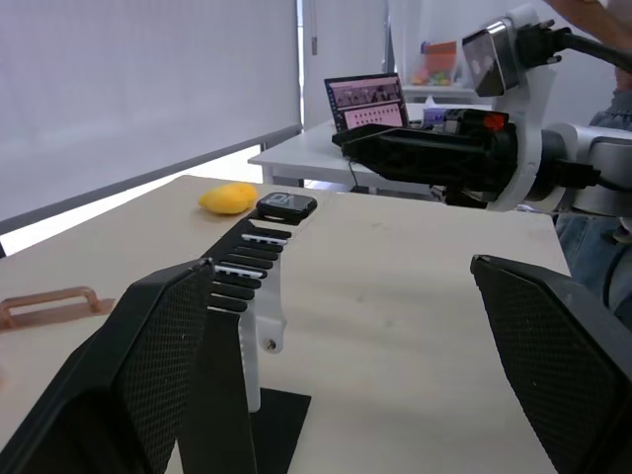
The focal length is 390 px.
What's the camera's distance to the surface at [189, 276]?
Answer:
It's about 8.4 cm away.
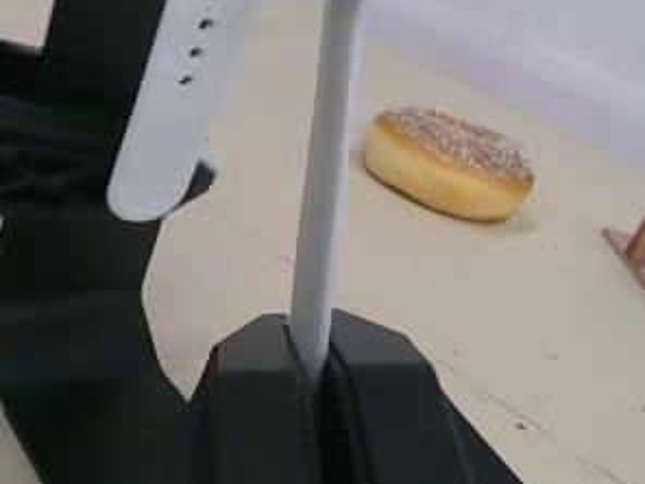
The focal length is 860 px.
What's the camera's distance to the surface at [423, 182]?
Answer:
It's about 45.3 cm away.
